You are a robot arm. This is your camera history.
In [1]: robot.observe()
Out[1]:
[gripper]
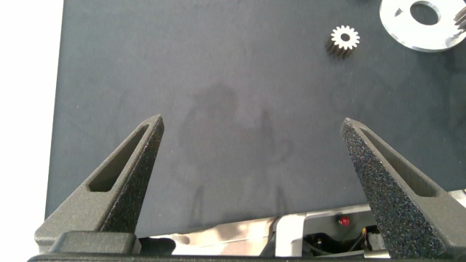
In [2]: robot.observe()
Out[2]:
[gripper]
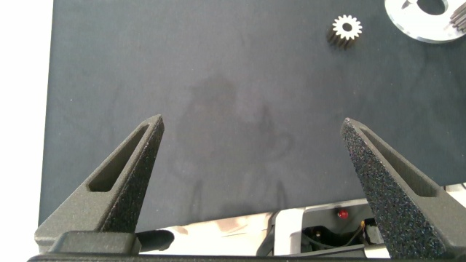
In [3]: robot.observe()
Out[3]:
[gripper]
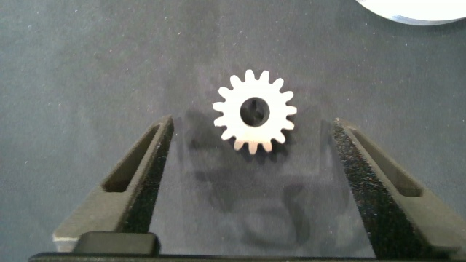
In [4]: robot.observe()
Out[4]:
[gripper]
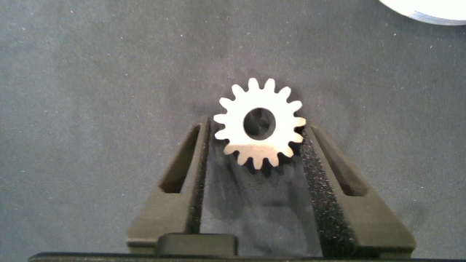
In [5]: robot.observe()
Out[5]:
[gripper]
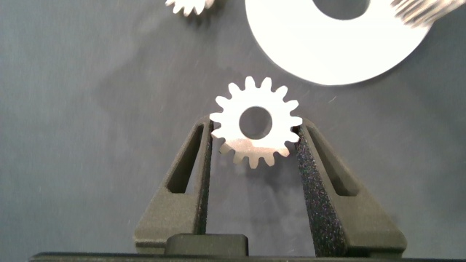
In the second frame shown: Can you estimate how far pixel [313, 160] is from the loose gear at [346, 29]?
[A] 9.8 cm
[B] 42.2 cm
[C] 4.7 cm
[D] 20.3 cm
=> D
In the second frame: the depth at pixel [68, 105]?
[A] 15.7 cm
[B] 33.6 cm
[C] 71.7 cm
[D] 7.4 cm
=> B
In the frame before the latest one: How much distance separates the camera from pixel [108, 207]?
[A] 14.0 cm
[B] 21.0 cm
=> A
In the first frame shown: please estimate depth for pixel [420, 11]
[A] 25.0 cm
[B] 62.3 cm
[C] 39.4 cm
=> C
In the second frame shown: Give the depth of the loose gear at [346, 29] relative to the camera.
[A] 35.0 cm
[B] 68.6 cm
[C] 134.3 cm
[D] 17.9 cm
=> A
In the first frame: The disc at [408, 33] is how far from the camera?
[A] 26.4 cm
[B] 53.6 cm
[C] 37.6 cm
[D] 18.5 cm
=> C
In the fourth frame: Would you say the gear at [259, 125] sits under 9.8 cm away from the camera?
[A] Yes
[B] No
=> B
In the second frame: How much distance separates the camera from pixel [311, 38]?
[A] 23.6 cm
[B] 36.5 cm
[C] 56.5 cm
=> B
